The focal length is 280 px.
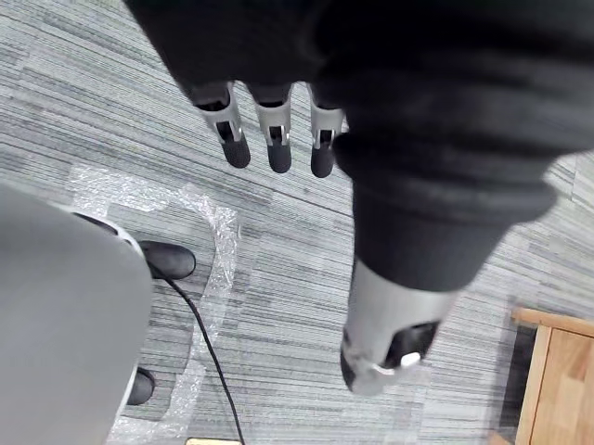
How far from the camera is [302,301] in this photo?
2.023 feet

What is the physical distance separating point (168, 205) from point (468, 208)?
558 mm

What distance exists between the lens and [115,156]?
49.6cm

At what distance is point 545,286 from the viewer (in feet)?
3.046

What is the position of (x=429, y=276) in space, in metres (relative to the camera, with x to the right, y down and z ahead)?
(0.023, 0.008, 0.052)

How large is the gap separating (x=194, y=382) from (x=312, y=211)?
41.2 cm

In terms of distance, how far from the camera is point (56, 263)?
0.315ft

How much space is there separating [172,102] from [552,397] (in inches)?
44.70

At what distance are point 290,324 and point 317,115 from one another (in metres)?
0.538

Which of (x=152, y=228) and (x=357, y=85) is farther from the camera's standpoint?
(x=152, y=228)

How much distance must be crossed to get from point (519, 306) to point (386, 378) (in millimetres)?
1056

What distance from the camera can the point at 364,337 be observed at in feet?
0.210

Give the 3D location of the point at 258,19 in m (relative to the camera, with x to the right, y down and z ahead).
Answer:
(-0.008, -0.037, 0.048)

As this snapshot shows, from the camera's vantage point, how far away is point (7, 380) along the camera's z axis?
0.263ft

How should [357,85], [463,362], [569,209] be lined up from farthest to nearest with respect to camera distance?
[569,209], [463,362], [357,85]

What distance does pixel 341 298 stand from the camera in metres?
0.653

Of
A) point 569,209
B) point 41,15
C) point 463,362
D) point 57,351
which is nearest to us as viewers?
point 57,351

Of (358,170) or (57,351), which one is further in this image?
(57,351)

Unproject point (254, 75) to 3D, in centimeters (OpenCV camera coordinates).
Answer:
(-1.1, -3.6, 6.4)

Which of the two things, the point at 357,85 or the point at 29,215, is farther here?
the point at 29,215

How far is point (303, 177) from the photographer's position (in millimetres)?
626

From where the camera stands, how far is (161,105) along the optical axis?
1.724 feet

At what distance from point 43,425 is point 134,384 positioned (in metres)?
0.491
